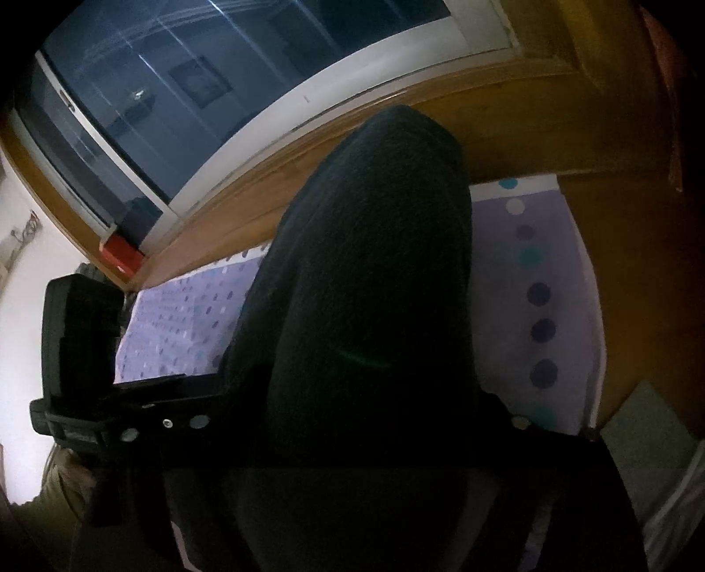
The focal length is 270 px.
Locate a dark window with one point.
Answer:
(176, 88)

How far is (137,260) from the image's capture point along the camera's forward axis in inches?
32.93

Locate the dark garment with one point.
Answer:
(375,286)
